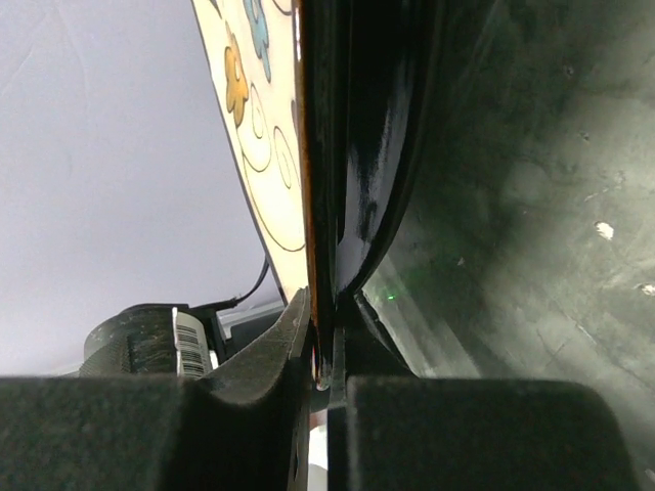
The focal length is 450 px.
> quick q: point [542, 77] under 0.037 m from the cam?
Nope
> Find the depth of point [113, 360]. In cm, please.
About 21.3 cm
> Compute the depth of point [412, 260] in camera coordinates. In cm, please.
About 15.2 cm
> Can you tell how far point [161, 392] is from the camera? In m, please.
About 0.034 m
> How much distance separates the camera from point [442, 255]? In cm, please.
About 13.0 cm
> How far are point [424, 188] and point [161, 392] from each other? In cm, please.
About 10.7 cm
